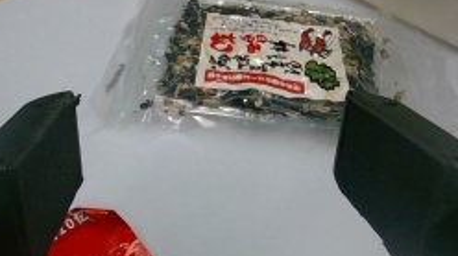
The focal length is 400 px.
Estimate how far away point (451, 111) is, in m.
0.303
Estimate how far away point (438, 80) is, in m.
0.321
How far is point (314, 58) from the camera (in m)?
0.335
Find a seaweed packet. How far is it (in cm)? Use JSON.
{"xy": [226, 58], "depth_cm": 32.9}
